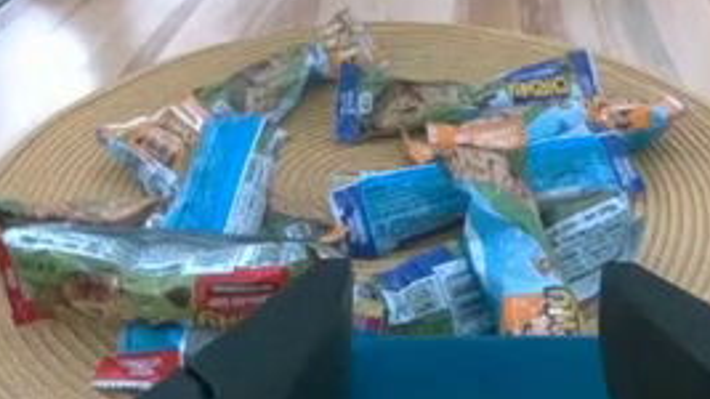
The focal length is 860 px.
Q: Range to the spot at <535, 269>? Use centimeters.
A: 28.1 cm
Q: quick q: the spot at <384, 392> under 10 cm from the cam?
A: No
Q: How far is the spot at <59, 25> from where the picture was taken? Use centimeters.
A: 58.5 cm
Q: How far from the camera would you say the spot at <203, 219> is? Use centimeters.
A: 31.2 cm
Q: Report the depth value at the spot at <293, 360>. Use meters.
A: 0.077 m
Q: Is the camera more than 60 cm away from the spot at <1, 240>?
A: No
